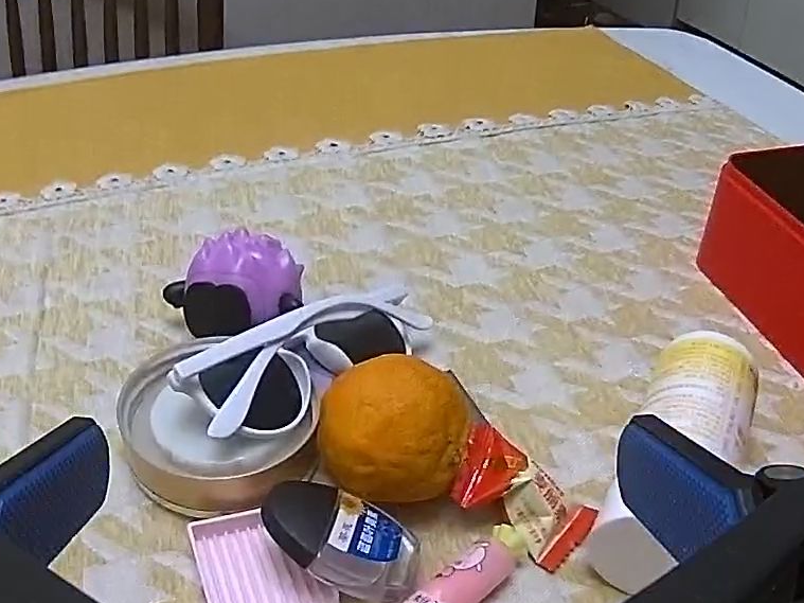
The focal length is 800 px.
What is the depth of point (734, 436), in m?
0.255
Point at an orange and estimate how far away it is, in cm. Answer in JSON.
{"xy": [393, 420], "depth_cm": 25.4}
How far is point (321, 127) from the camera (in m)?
0.533
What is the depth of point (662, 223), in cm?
45.0
